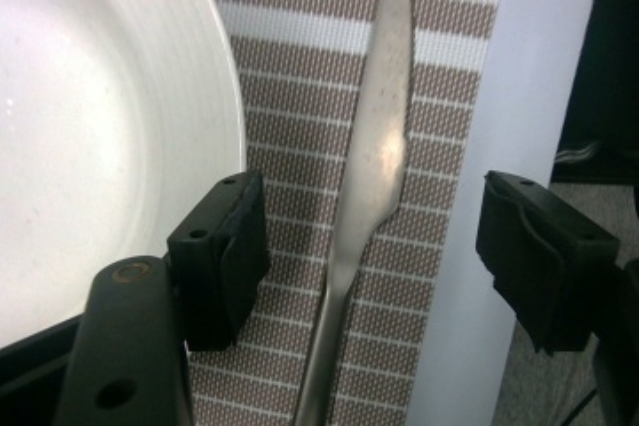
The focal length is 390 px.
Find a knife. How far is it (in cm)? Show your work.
Position in the image: (375, 160)
Edge pixels: (337, 210), (384, 219)
Size in the image = √((384 − 337)² + (219 − 210)²) = 48 px
Physical size ≈ 1.7 cm
Distance from the camera = focal length × physical size / size in the image = 390 × 1.7 / 48 = 13.8 cm
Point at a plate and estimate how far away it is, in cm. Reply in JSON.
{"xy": [107, 123], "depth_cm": 13.6}
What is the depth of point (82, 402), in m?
0.046
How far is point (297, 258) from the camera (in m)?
0.144
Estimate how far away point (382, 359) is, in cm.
14.6
